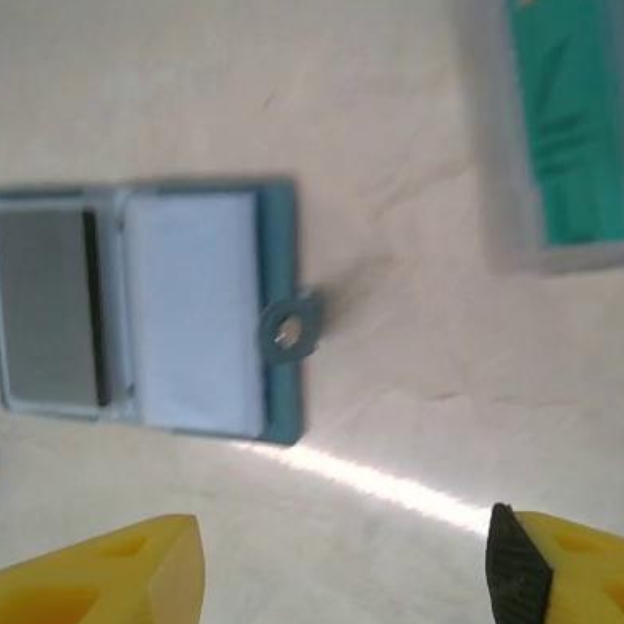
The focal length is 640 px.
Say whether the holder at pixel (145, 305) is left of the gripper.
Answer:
Yep.
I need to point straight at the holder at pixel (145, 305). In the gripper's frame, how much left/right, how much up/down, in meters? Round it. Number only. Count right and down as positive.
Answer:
-0.08, 0.04
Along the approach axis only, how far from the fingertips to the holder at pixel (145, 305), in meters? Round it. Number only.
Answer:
0.17
